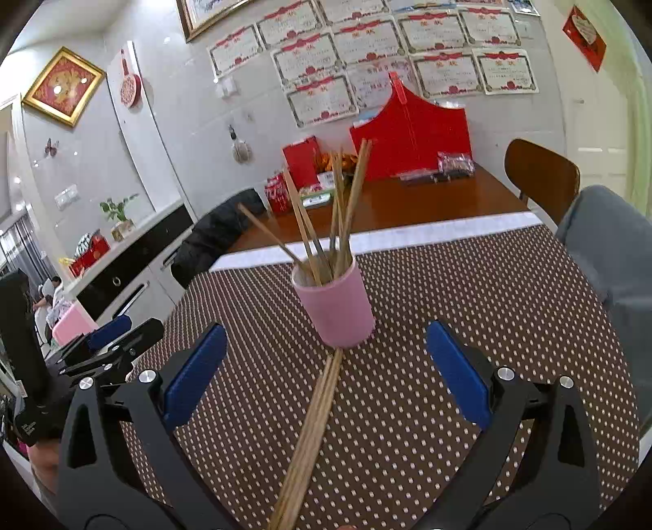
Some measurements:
So is the point at x=485, y=109 further from the camera than 0.53 m, would you say?
yes

Pick the nearer of the point at x=270, y=173 and the point at x=309, y=213.
the point at x=309, y=213

Need depth of the point at x=125, y=337 from the camera. Answer in m.
around 0.127 m

Which of the two, the point at x=253, y=186 or the point at x=343, y=461, is further from the camera?
the point at x=253, y=186

What depth would a depth sensor at the camera report for the point at x=336, y=140, in m?
around 0.991 m

So how far is the point at x=485, y=109 from the point at x=253, y=186, in m?
around 1.140 m

